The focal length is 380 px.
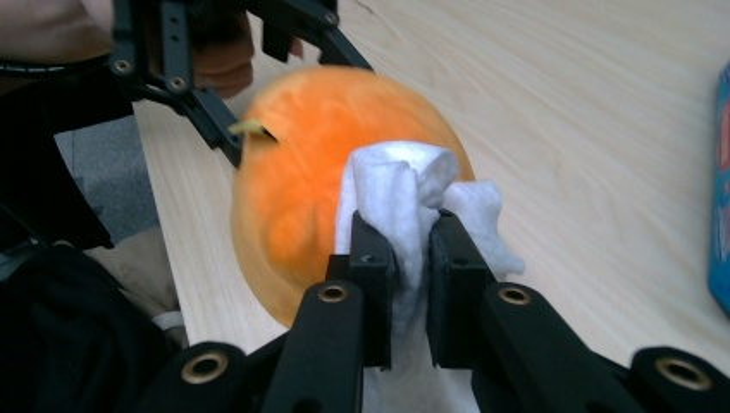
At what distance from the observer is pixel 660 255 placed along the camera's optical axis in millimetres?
198

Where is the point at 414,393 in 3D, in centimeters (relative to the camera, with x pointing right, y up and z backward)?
(1.1, -4.3, -8.6)

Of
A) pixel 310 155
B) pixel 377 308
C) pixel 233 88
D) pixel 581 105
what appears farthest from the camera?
pixel 581 105

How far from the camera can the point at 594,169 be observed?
9.39 inches

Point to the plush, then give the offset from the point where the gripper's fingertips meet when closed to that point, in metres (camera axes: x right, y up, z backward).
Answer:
[302, 181], offset (-0.028, 0.014, -0.001)

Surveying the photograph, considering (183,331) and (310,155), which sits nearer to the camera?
(310,155)

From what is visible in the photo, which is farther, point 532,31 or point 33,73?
point 532,31

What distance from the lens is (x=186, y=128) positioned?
326mm

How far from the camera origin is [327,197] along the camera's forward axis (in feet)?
0.36

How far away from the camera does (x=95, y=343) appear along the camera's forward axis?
0.25m

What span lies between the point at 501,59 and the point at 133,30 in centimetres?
27.7

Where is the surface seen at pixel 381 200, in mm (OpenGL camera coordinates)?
(4, 1, -87)

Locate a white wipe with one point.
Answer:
(410,202)

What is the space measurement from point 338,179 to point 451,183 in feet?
0.11

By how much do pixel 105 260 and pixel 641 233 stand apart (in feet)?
1.36

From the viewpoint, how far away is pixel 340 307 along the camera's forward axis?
65mm

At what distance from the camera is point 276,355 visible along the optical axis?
64mm

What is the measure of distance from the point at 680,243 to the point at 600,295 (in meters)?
0.06

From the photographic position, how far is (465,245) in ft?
0.27
